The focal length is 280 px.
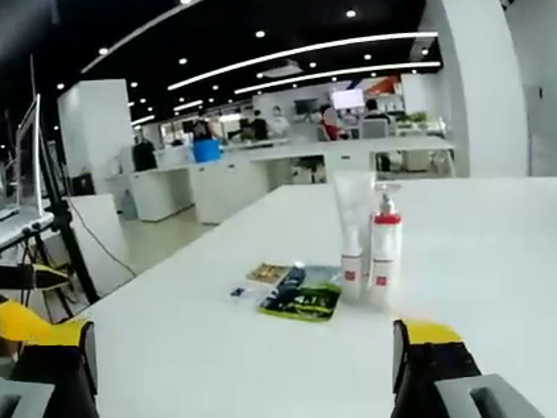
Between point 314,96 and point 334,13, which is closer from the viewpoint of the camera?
point 334,13

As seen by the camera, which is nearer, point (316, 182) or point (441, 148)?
point (441, 148)

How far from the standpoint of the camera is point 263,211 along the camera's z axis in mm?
920

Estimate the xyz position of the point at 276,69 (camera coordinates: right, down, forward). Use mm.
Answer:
(21, -2788, 5094)

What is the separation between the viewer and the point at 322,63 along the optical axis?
206.63 inches

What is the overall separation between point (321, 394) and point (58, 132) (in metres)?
5.620

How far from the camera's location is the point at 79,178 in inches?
144.22

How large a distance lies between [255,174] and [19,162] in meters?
2.430

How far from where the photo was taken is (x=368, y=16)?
339.3 cm

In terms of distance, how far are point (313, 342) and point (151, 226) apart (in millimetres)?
3540

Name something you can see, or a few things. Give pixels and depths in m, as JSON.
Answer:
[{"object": "tube", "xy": [353, 230], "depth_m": 0.371}]

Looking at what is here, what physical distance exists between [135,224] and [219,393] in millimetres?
3853

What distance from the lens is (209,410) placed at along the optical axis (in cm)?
23.0

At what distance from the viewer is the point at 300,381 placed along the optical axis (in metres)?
0.264

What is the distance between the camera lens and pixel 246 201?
9.580 ft

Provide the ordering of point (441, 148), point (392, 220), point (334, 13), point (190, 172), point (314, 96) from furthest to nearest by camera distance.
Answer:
point (314, 96) > point (334, 13) > point (190, 172) > point (441, 148) > point (392, 220)

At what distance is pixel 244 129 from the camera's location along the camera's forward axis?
4.943 m

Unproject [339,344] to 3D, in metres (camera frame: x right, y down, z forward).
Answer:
(0.080, 0.167, 0.312)
